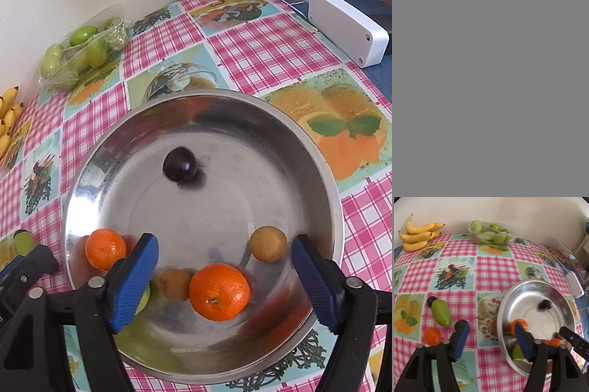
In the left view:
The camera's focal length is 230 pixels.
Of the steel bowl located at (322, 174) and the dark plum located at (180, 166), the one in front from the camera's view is the steel bowl.
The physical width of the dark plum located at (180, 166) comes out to 1.1 inches.
